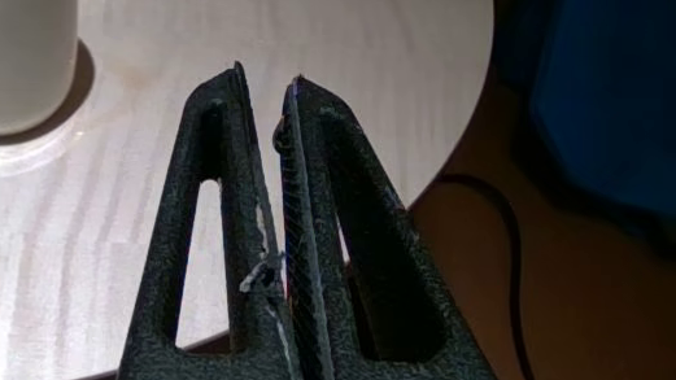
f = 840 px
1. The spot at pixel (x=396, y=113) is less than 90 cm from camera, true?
Yes
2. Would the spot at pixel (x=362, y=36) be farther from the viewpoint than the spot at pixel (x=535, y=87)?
No
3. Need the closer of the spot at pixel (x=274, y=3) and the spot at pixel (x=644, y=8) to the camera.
spot at pixel (x=274, y=3)
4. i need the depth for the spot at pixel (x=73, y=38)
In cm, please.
34.6
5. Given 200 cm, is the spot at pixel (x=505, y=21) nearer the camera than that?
Yes
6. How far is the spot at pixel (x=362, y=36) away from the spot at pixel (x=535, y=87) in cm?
38.8
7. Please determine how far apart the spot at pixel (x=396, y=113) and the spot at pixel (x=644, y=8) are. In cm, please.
49.7
